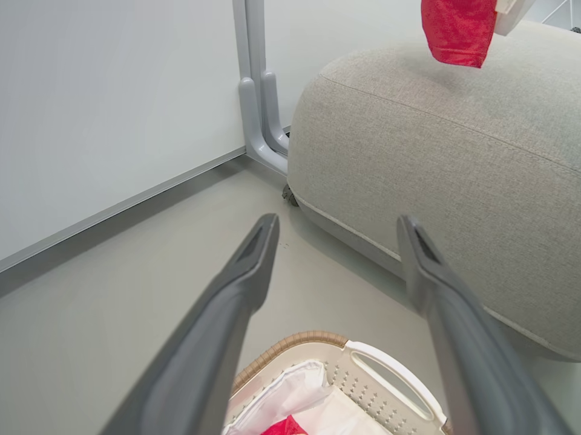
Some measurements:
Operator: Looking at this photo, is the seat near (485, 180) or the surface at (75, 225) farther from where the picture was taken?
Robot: The surface at (75, 225).
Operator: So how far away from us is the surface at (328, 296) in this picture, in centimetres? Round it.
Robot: 54 centimetres.
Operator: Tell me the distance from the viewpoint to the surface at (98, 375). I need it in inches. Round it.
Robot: 18 inches.
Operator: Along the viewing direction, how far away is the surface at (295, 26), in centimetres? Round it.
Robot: 72 centimetres.
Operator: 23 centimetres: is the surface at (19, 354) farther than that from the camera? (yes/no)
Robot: Yes.
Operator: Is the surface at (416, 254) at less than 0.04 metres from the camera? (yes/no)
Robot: No.
